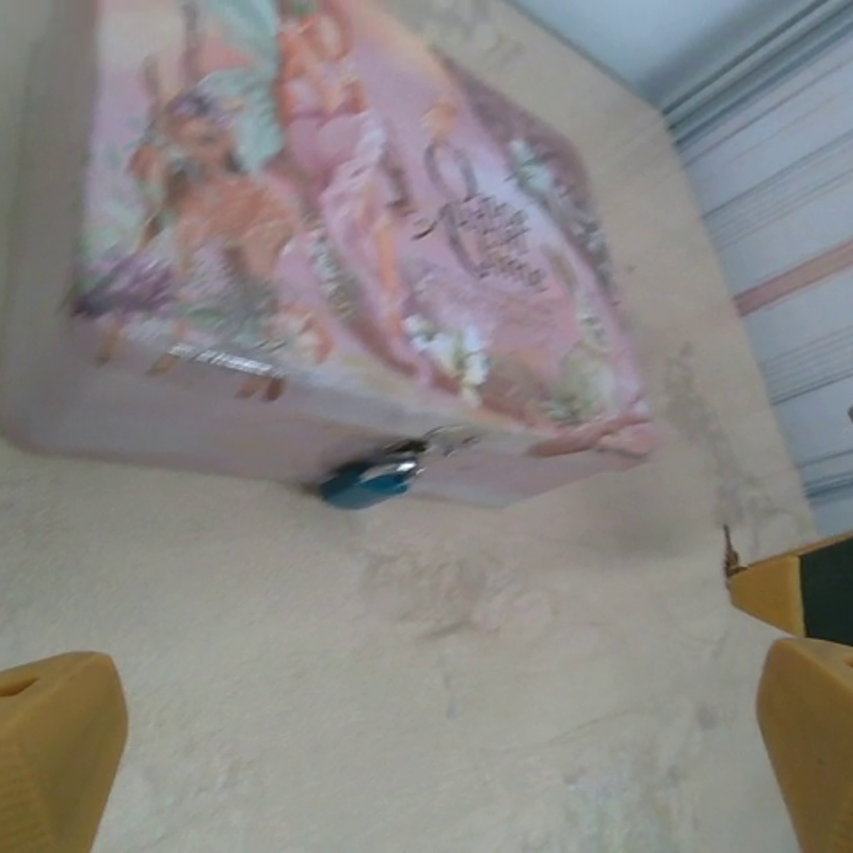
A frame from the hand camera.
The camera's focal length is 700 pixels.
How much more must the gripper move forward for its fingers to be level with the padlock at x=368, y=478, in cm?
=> Roughly 14.6 cm.
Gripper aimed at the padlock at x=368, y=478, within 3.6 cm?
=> no
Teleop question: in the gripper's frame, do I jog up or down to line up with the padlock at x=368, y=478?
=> Down.
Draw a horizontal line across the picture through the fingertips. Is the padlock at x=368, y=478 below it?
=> No.
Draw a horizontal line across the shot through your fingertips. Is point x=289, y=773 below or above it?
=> Below.
